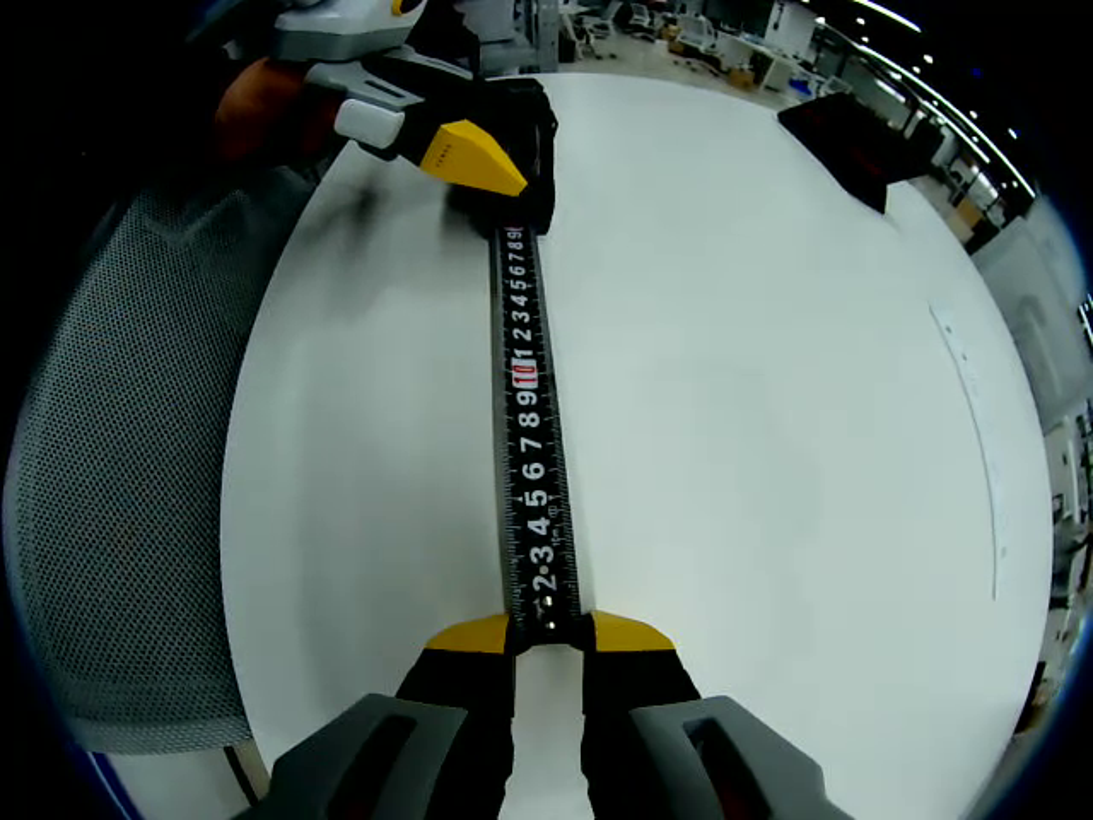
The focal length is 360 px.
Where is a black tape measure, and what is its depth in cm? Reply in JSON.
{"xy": [537, 528], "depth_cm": 11.5}
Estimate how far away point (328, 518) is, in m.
0.14
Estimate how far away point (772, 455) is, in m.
0.14
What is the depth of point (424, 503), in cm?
13.9
